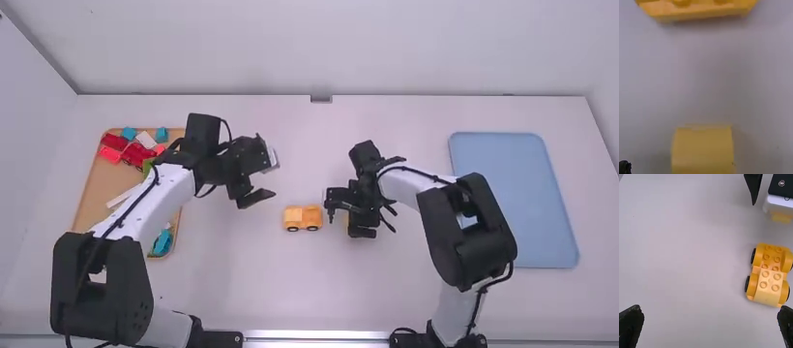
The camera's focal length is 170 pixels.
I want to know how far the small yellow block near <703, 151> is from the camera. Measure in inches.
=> 3.2
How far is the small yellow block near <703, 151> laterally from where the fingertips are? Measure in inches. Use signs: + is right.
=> -0.2
